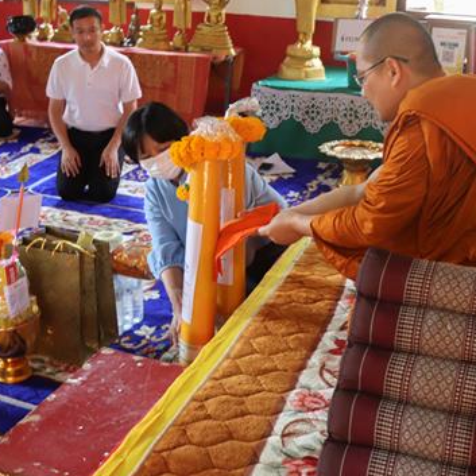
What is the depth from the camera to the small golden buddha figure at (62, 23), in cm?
645.3
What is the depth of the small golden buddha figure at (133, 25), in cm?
642.2
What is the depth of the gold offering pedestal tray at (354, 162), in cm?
422.7
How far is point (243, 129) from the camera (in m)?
2.252
